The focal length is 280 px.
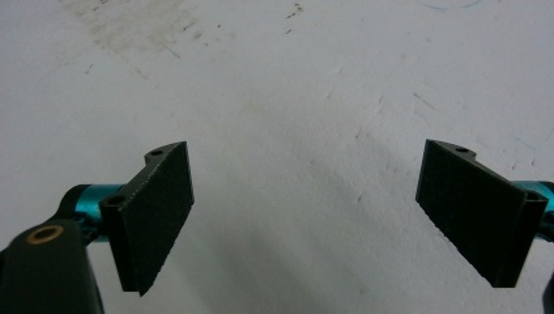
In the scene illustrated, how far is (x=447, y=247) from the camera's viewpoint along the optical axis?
0.421ft

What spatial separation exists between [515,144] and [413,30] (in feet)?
0.29

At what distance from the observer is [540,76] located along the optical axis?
162 millimetres

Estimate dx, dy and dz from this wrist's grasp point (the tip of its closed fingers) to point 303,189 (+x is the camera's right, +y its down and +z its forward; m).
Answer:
(0.005, 0.007, 0.028)

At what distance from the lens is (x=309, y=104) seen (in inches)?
6.25

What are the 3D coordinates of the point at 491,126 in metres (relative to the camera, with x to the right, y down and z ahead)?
(0.116, -0.017, 0.151)

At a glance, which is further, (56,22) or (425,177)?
(56,22)

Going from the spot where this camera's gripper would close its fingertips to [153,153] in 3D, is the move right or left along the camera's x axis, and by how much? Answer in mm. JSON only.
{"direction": "left", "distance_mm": 49}

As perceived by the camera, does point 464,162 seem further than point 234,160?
No

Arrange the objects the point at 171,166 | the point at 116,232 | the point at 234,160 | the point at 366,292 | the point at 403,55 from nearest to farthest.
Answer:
the point at 116,232, the point at 171,166, the point at 366,292, the point at 234,160, the point at 403,55

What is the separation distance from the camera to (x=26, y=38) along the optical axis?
0.18 m

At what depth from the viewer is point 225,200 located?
0.455ft

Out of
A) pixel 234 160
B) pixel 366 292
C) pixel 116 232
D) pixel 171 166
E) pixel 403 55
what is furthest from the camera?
pixel 403 55

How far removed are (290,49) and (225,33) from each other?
4.3 cm

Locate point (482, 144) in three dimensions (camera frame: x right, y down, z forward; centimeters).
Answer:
(10.8, -0.7, 14.7)

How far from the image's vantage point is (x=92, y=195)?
76 mm

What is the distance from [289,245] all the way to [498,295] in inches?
3.61

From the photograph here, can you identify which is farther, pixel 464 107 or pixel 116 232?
pixel 464 107

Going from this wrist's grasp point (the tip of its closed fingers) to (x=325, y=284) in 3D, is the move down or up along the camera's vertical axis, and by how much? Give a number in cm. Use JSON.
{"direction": "down", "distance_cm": 4.7}

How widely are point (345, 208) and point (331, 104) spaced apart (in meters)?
0.06

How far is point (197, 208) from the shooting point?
5.41 inches

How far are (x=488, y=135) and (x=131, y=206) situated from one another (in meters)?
0.17

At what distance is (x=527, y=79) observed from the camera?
16.2 centimetres

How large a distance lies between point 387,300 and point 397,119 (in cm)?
9.0

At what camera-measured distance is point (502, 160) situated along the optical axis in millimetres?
144

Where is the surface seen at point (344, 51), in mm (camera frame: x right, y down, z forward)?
(42, -64, 172)

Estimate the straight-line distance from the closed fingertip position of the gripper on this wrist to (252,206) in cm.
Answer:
3.6
